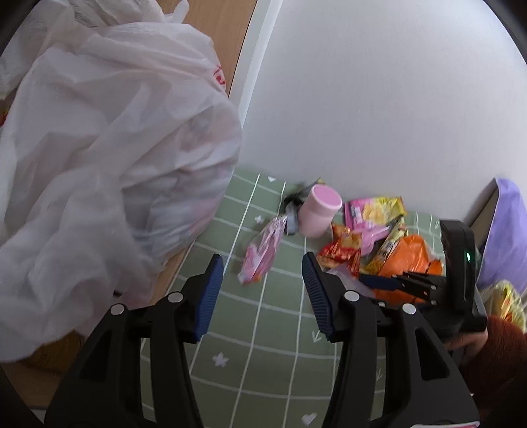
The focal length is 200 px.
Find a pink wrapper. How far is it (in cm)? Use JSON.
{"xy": [262, 252], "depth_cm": 26.7}
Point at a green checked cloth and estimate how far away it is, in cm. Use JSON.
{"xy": [263, 333], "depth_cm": 19.5}
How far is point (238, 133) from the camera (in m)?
0.192
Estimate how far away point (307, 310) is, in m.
0.226
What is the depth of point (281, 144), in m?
0.337
